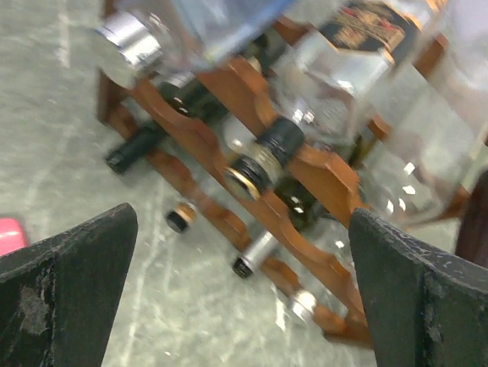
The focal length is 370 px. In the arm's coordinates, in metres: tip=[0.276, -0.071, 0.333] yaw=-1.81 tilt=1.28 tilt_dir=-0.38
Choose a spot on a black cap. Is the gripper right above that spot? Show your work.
Black cap: pixel (240, 269)
Going straight down, the gripper lands at: (136, 269)
Offset right in the image ~ 0.116 m
Offset up in the image ~ 0.002 m
Image right, in the arm's axes = (cos(yaw), sin(yaw)) = (cos(-1.81), sin(-1.81)) = (-0.237, -0.972)
Image up, in the arm's axes = (-sin(yaw), cos(yaw)) = (0.972, -0.237)
Move = offset right * image right + offset up * image up = 0.116 * (-0.237, -0.972) + 0.002 * (0.972, -0.237) = (-0.026, -0.113) m
Target = tip + move = (0.276, -0.071) + (-0.026, -0.113) = (0.250, -0.184) m
Length of the move = sqrt((-0.026)**2 + (-0.113)**2) = 0.116 m
Lined up (within 0.02 m)? 0.116 >= 0.02, so no
